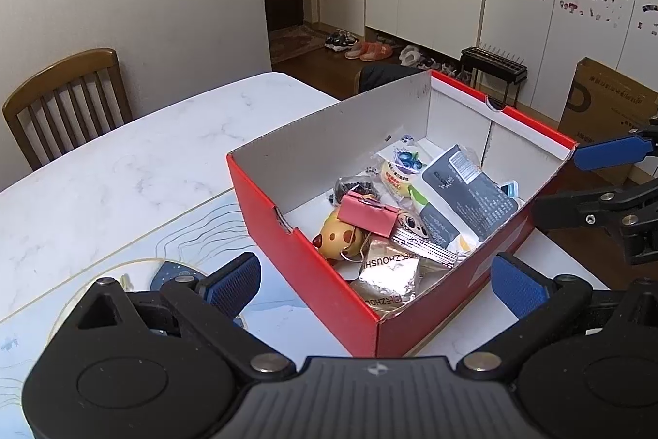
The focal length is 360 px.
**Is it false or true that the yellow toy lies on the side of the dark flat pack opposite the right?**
true

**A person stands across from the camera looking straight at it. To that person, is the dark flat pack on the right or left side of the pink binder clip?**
left

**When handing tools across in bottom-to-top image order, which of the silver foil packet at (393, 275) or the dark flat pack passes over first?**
the silver foil packet

